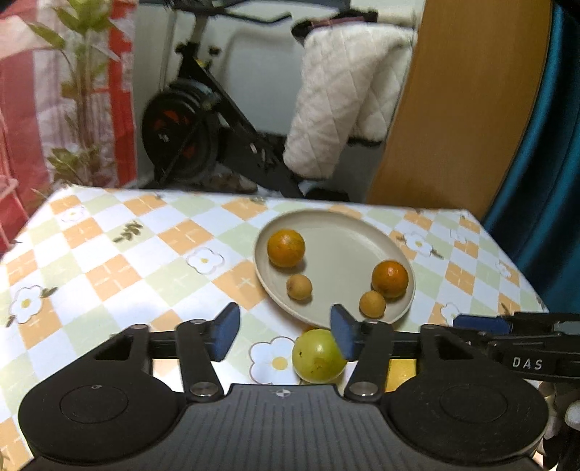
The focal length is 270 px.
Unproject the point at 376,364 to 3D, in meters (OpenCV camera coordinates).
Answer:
(0.028, 0.035, 0.071)

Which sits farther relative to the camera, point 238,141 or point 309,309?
point 238,141

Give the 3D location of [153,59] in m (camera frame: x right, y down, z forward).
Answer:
(-0.675, -0.963, 1.043)

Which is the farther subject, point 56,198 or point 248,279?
point 56,198

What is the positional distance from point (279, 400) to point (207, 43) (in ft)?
4.853

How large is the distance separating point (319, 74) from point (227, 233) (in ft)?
1.875

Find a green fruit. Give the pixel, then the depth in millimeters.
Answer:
(318, 356), 197 millimeters

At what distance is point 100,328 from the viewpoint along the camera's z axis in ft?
0.702

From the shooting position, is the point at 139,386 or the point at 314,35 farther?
the point at 314,35

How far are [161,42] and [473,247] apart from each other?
158.0 centimetres

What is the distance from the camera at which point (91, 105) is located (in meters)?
0.620

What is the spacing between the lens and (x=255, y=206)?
0.414 meters

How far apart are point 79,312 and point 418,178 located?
2.262 feet

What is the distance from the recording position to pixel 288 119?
3.876ft

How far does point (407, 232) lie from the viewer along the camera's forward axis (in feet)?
1.400

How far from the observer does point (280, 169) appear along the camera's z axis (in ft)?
3.321

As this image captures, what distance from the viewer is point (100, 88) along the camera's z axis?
617 mm

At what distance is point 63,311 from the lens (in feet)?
0.699

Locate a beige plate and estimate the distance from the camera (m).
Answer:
[344, 239], 0.365 m
